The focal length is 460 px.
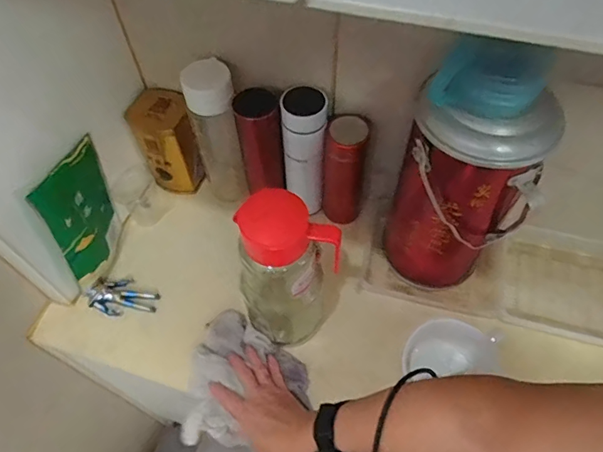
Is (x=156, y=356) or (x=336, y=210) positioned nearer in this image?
(x=156, y=356)

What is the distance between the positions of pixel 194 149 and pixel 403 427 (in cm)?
54.0

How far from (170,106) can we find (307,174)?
0.801 ft

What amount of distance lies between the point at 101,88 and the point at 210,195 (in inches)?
9.65

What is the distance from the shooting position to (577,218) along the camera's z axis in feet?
2.298

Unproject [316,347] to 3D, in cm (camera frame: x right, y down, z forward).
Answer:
(2.3, 18.2, 68.0)

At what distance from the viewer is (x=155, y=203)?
804 mm

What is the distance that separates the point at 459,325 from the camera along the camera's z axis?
61.2cm

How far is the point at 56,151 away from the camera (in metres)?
0.610

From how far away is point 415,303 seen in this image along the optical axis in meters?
0.681

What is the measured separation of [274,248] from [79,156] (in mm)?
341

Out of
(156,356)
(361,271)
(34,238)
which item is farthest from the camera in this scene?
(361,271)

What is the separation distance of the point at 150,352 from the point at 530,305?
57.8 cm

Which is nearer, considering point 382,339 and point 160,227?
point 382,339

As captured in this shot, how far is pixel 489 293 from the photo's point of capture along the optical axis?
0.711m

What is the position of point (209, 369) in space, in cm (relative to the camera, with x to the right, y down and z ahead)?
(-12.7, 19.9, 63.1)

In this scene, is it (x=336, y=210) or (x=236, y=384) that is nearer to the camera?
(x=236, y=384)

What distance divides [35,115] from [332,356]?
514mm

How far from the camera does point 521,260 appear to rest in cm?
73.0

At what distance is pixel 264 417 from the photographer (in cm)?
55.0

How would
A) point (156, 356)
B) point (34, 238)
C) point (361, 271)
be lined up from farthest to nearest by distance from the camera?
point (361, 271) > point (156, 356) > point (34, 238)

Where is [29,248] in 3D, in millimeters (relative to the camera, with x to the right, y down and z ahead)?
(-347, 28, 583)

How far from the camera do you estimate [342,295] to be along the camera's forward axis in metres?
0.704
